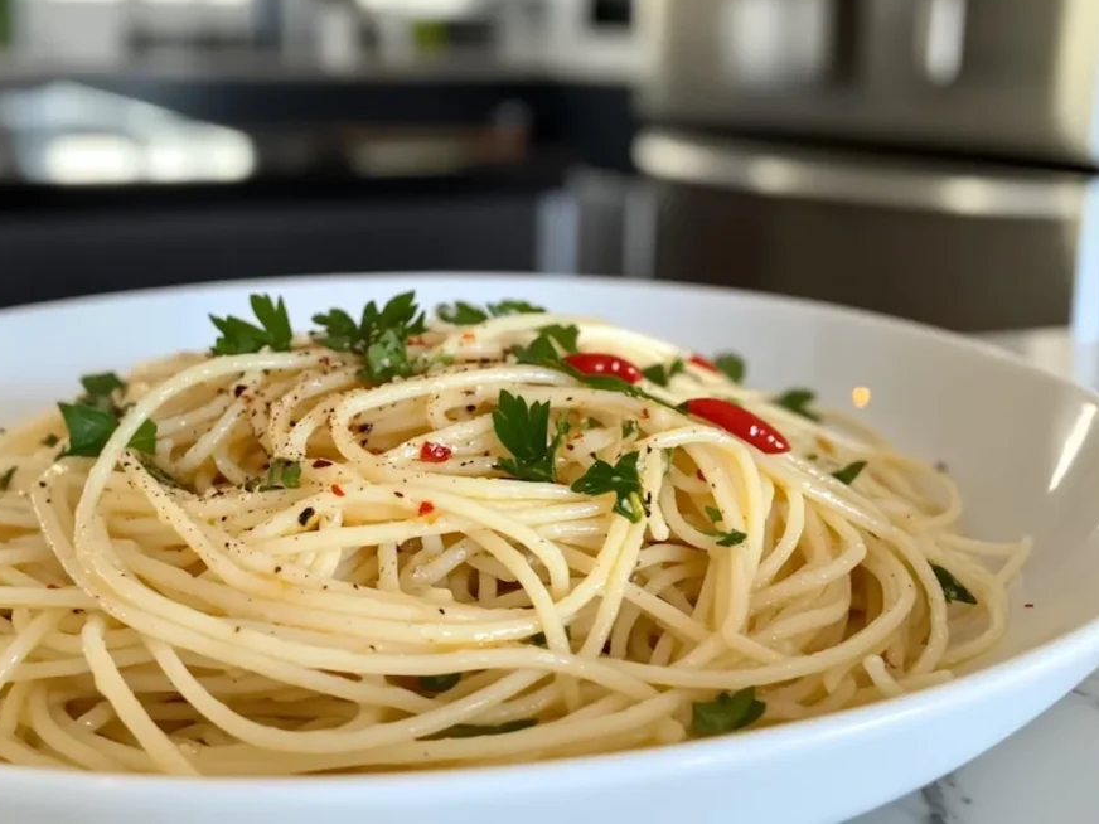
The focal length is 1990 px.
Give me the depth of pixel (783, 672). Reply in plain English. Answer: About 1.03 m.
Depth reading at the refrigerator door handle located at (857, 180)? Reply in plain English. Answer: Roughly 2.98 m from the viewpoint.
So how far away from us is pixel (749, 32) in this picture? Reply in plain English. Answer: It's 3.24 m away.
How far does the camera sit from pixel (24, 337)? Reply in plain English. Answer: The camera is 1.47 m from pixel (24, 337).
